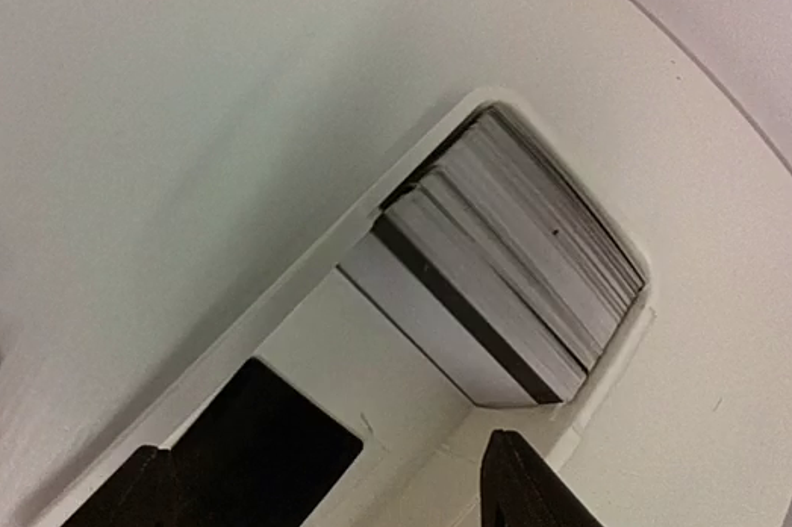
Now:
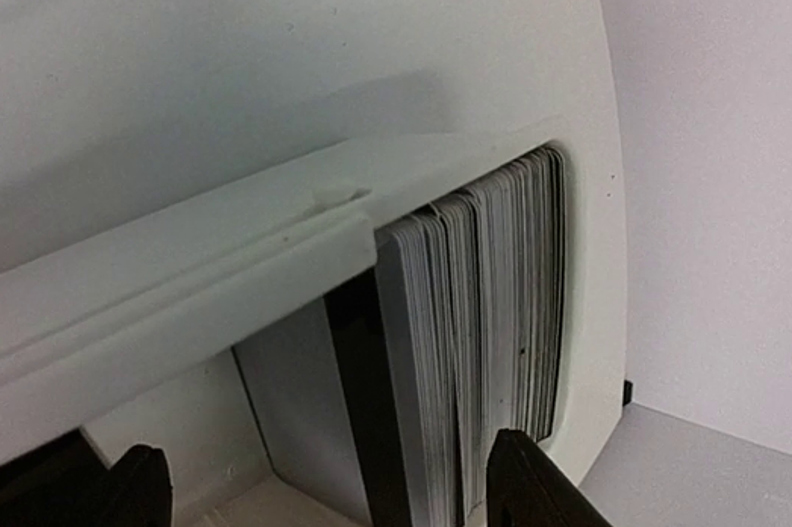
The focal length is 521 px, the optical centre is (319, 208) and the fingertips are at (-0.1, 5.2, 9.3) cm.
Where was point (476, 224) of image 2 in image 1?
[448, 177]
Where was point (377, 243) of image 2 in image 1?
[372, 218]
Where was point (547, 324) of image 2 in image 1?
[571, 209]
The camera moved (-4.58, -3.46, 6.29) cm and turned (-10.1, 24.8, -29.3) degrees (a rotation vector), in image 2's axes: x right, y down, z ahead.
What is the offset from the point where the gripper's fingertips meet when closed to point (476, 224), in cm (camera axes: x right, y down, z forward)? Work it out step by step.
Match in image 1: (448, 177)
Lens distortion: small
Corrected for the turn = (448, 177) rotated by (10.1, -24.8, 29.3) degrees = (251, 98)
Shift in x = 251 − 476 = -225 px
Pixels from centre = 251 − 319 = -68 px
Depth = (focal length × move right − pixels from centre × move ahead) / shift = (521 × (-4.58) − (-68) × 6.29) / (-225) = (-2386.18 − (-427.72)) / (-225) = -1958.46 / (-225) = 8.7 cm
Right of the camera = (x − centre x) × depth / focal length = (476 − 319) × 8.7 / 521 = 2.6 cm
Down from the camera = (y − centre y) × depth / focal length = (224 − 208) × 8.7 / 521 = 0.3 cm
From the fingertips = (right, down, depth) − fingertips = (2.6, 0.3, 8.7) − (-0.1, 5.2, 9.3) = (2.7, -4.9, -0.6) cm
Would the fingertips close on that exact spot? no
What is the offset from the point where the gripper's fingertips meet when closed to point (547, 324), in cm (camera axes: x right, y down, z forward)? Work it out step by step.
Match in image 1: (571, 209)
Lens distortion: noticeable, but triangulation still works here
Corrected for the turn = (571, 209) rotated by (10.1, -24.8, 29.3) degrees = (330, 181)
Shift in x = 330 − 547 = -217 px
Pixels from centre = 330 − 319 = 11 px
Depth = (focal length × move right − pixels from centre × move ahead) / shift = (521 × (-4.58) − 11 × 6.29) / (-217) = (-2386.18 − 69.19) / (-217) = -2455.37 / (-217) = 11.3 cm
Right of the camera ≈ 5.4 cm
Down from the camera ≈ 2.7 cm
From the fingertips = (right, down, depth) − fingertips = (5.4, 2.7, 11.3) − (-0.1, 5.2, 9.3) = (5.5, -2.5, 2.0) cm
Would the fingertips close on that exact spot? no
